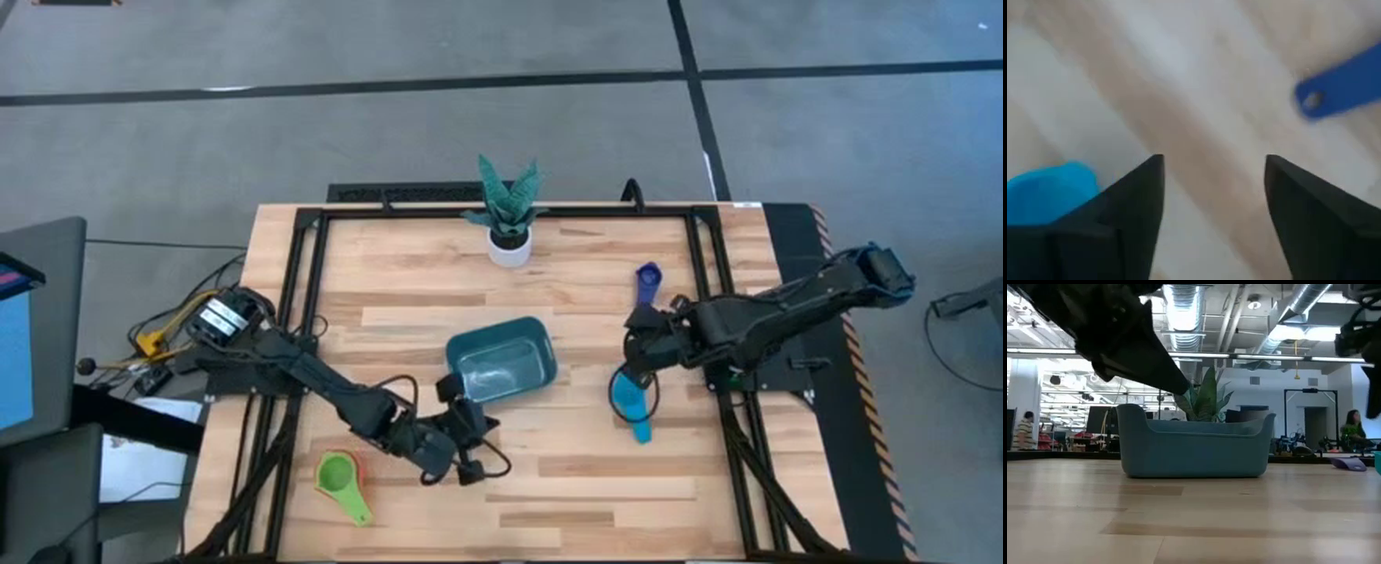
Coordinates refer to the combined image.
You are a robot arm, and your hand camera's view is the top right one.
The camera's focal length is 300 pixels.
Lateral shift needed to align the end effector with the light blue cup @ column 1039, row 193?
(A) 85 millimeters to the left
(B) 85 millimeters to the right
A
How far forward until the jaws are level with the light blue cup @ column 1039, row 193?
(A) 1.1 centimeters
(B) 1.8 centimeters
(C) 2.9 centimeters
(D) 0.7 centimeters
C
